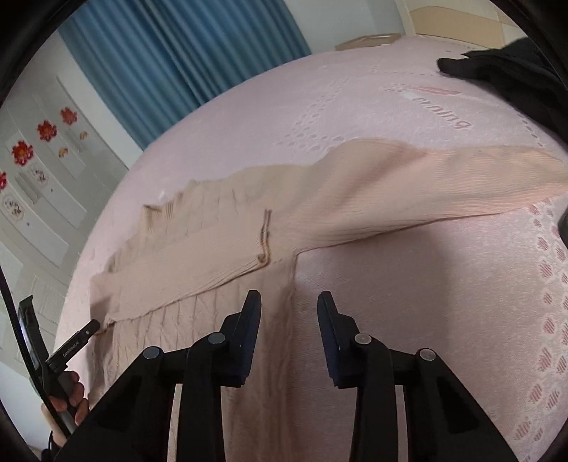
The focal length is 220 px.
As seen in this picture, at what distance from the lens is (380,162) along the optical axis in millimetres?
186

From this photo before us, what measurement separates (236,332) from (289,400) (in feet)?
0.239

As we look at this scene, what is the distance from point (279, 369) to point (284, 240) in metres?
0.107

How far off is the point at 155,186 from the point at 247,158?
32.0 cm

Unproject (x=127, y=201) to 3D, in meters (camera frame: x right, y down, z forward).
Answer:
(-0.518, -0.129, 0.562)

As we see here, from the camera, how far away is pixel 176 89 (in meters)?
1.417

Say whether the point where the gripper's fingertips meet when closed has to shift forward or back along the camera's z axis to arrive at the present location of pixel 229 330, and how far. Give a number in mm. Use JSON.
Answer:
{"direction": "back", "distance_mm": 44}

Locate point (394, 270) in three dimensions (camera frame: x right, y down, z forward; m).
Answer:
(0.074, 0.020, 0.137)

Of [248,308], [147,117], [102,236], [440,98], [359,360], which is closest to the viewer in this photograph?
[359,360]

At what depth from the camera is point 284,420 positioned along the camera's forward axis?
0.105 m

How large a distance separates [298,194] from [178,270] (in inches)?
6.18

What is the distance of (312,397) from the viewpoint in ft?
0.360

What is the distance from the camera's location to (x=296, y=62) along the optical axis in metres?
0.919

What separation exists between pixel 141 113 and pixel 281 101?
75.89 inches

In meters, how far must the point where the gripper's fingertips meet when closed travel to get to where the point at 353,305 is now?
0.043

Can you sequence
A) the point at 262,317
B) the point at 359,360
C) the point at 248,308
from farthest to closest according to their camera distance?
the point at 262,317
the point at 248,308
the point at 359,360

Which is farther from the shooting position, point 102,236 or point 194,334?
point 102,236

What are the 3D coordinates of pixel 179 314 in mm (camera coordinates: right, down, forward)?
(-105, 71, 186)

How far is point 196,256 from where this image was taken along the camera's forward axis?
22.8 centimetres

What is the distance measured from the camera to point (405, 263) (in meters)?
0.137

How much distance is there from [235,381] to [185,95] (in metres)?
2.173

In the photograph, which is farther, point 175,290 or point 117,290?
point 117,290

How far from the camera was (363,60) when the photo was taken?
519 millimetres

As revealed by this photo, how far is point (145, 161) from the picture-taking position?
83.2cm

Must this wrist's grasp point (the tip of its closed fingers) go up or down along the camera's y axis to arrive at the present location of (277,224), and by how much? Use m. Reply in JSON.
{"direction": "up", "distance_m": 0.052}

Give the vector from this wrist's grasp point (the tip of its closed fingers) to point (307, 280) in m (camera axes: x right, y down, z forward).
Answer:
(0.014, -0.008, 0.032)

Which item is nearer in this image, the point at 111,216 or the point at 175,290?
the point at 175,290
